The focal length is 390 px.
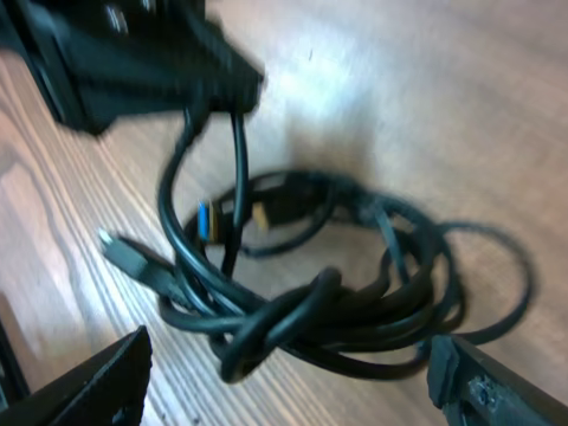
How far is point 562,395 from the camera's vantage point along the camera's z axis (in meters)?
0.21

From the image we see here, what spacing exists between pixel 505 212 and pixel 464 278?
5.1 cm

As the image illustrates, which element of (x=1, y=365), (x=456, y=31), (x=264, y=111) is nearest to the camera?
(x=456, y=31)

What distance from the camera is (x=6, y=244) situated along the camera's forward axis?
1.501 feet

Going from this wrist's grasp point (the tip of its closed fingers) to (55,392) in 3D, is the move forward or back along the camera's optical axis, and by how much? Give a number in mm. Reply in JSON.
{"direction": "back", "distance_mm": 31}

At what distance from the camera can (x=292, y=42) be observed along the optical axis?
35.4cm

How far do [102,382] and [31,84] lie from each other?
57.8cm

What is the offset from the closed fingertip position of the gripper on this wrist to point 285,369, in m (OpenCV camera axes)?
(-0.001, 0.081, 0.187)

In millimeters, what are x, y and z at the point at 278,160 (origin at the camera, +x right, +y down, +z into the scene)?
(-4, -45, 328)

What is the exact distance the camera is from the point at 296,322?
127 mm

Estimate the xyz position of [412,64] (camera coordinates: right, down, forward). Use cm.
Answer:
(10.2, -11.8, 29.9)

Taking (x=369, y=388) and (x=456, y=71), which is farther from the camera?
(x=456, y=71)

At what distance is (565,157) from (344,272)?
0.535 feet

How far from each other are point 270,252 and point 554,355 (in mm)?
199

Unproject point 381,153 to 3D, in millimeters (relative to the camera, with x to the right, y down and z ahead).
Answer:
(75, -46, 292)

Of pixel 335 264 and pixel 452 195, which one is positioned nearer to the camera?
pixel 452 195

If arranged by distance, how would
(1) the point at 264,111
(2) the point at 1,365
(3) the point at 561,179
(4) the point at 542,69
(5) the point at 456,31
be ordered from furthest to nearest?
(2) the point at 1,365, (1) the point at 264,111, (5) the point at 456,31, (4) the point at 542,69, (3) the point at 561,179

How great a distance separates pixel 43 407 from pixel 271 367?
24.3 centimetres

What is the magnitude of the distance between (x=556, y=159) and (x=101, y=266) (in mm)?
395

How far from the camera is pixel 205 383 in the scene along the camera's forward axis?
0.31 metres

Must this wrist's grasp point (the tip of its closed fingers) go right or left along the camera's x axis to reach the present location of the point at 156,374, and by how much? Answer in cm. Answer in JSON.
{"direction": "left", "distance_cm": 11.0}

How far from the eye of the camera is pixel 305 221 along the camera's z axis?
0.993 feet

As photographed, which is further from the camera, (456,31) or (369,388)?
(456,31)

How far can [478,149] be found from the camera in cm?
26.3

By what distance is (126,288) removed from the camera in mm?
364

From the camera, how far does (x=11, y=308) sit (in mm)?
427

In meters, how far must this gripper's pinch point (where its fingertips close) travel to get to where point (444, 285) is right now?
0.19
